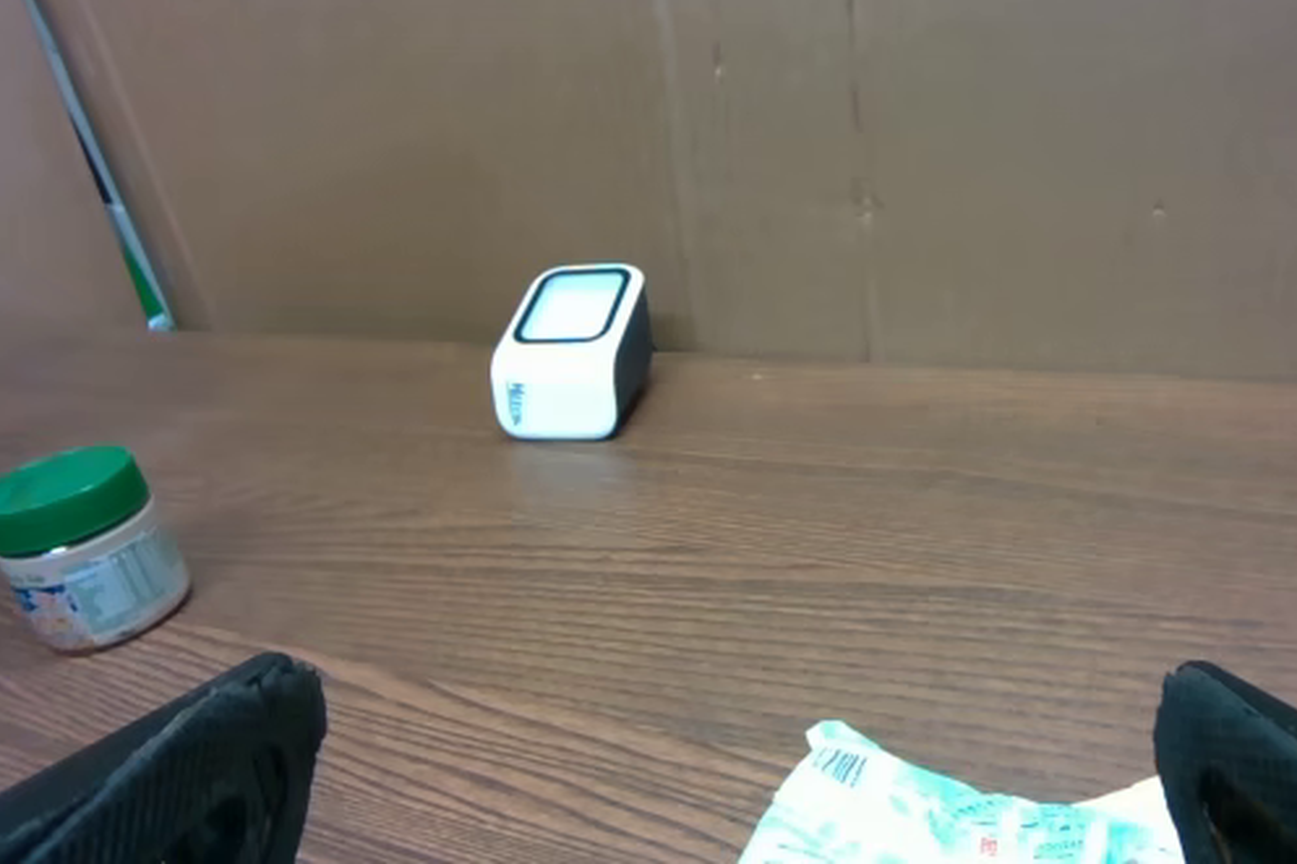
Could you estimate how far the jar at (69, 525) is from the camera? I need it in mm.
394 millimeters, roughly.
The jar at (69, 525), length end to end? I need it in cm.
9.9 centimeters.
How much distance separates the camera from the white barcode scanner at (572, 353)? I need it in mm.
I'd say 562 millimeters.
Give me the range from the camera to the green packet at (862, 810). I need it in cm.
Depth: 26.9 centimeters.
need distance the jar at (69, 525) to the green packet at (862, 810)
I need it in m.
Just about 0.384 meters.
